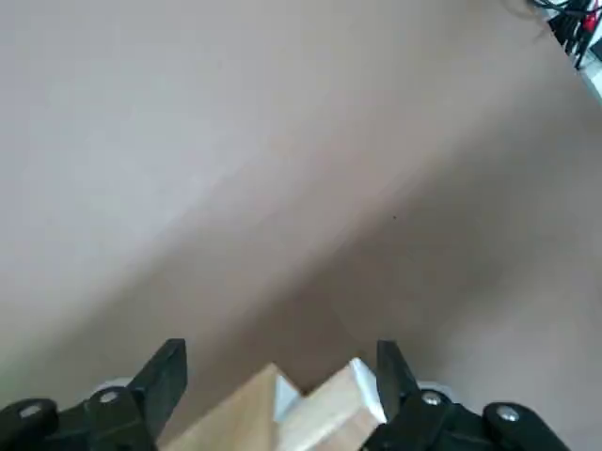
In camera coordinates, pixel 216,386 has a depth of 53 cm.
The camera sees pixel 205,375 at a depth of 52 cm.
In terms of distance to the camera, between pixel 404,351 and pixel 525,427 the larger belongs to pixel 404,351.
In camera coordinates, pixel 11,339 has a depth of 51 cm.
